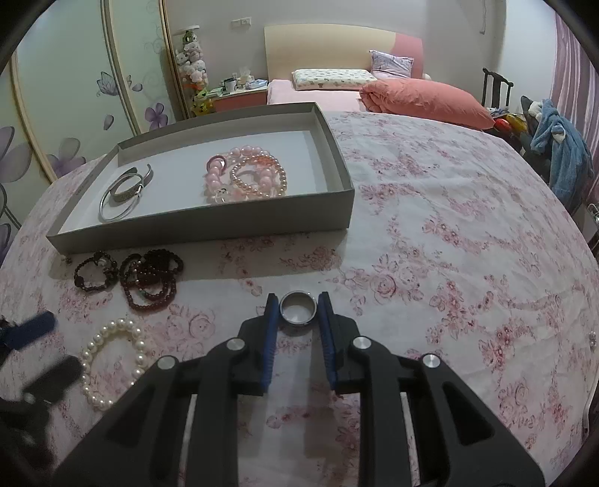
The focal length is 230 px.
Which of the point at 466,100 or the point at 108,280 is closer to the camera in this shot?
the point at 108,280

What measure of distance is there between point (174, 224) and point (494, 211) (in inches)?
11.68

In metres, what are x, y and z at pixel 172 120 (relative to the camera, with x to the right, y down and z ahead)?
(-1.145, -1.128, 1.642)

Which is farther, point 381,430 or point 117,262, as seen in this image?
point 117,262

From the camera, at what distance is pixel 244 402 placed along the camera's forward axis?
95 mm

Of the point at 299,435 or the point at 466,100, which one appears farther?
the point at 466,100

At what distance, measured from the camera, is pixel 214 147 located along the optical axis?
0.861 ft

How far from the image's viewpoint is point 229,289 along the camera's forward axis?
0.455ft

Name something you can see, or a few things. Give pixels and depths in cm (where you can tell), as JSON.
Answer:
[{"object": "steel ring", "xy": [298, 307]}, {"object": "floral desk", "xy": [468, 232], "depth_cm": 15.8}, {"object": "grey tray", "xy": [210, 229], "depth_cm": 15.2}]

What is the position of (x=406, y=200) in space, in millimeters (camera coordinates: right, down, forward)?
(94, -38, 184)

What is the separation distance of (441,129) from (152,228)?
0.433m

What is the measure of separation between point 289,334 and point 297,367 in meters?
0.019

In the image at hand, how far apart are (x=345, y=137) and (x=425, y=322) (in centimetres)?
23.4

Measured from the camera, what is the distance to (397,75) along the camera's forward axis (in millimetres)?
1502

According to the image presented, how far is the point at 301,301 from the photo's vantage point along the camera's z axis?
12.8cm

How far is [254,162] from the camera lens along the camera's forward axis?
0.210m

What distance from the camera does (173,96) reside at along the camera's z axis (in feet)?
5.186

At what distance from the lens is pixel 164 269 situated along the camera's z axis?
0.476 ft
